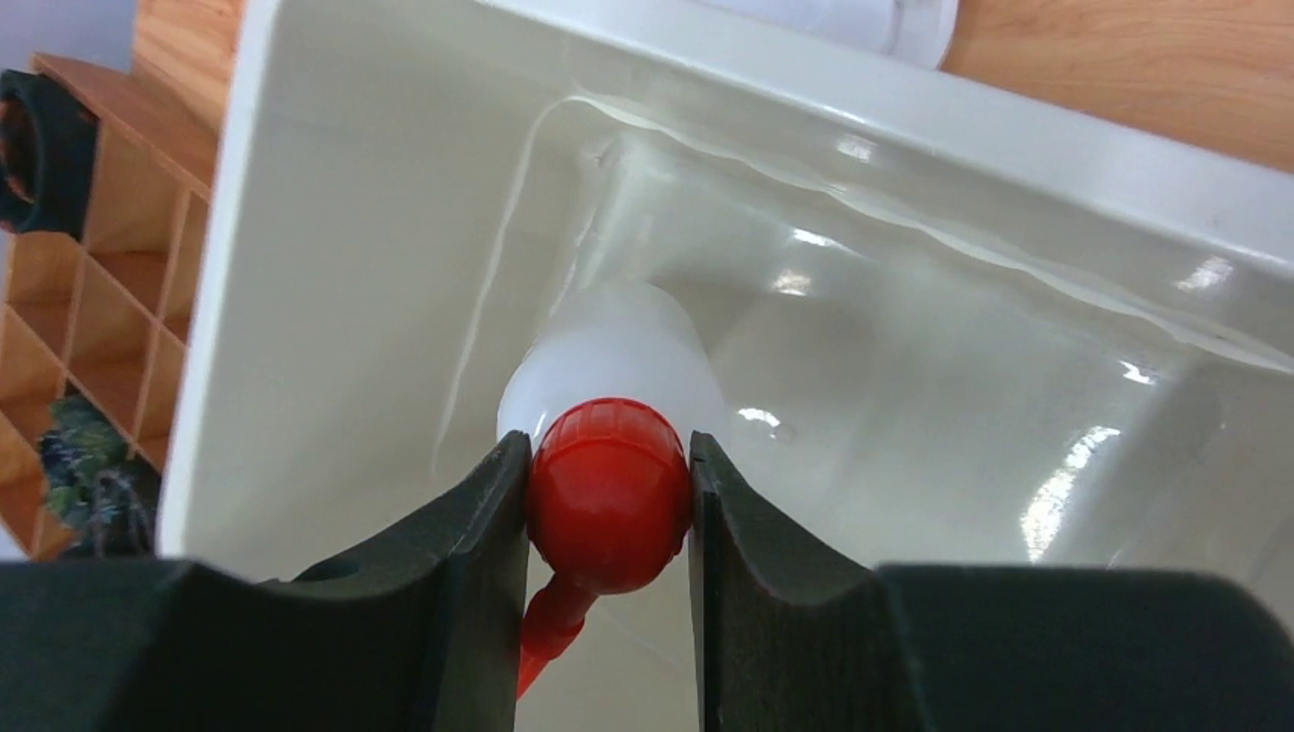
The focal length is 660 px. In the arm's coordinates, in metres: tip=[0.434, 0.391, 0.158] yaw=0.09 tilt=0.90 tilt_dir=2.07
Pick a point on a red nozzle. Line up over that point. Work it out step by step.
Red nozzle: pixel (608, 494)
Spot straight below the gripper: (767, 392)
Gap right in the image ≈ 0.015 m, ignoring height (the point only appears left of the landing spot because of the viewpoint)
Gap up in the image ≈ -0.001 m
Image right, in the arm's axes = (cos(yaw), sin(yaw)) = (cos(0.09), sin(0.09)) = (0.996, 0.090)
Image up, in the arm's axes = (-sin(yaw), cos(yaw)) = (-0.090, 0.996)
Move = gap right × image right + gap up × image up = 0.015 × (0.996, 0.090) + (-0.001) × (-0.090, 0.996) = (0.015, 0.000) m
Goal = tip + move = (0.434, 0.391) + (0.015, 0.000) = (0.449, 0.391) m
Length of the move = √(0.015² + 0.000²) = 0.015 m
Lined up to begin with (within 0.02 m)? 0.015 < 0.02, so yes
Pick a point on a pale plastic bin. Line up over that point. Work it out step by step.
Pale plastic bin: pixel (1058, 285)
Spot straight below the gripper: (767, 392)
Gap right in the image ≈ 0.092 m
Gap up in the image ≈ 0.039 m
Image right, in the arm's axes = (cos(yaw), sin(yaw)) = (cos(0.09), sin(0.09)) = (0.996, 0.090)
Image up, in the arm's axes = (-sin(yaw), cos(yaw)) = (-0.090, 0.996)
Move = gap right × image right + gap up × image up = 0.092 × (0.996, 0.090) + 0.039 × (-0.090, 0.996) = (0.088, 0.047) m
Goal = tip + move = (0.434, 0.391) + (0.088, 0.047) = (0.522, 0.438) m
Length of the move = √(0.088² + 0.047²) = 0.100 m
Lined up to begin with (within 0.02 m)? 0.100 ≥ 0.02, so no
